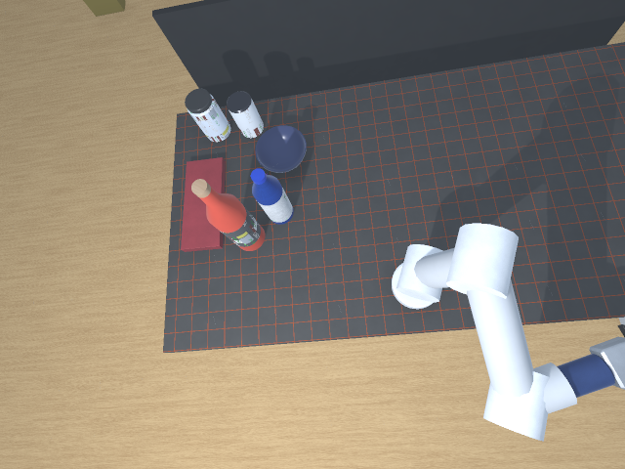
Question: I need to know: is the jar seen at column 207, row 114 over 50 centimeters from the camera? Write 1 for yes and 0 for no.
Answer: 1

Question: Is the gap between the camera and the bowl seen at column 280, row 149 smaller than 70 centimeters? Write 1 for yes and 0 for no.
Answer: 0

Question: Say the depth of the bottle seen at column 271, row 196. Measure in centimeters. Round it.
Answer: 79 centimeters

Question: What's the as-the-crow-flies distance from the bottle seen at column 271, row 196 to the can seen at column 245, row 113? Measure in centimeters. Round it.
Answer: 27 centimeters

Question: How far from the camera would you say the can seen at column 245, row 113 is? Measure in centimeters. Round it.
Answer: 93 centimeters

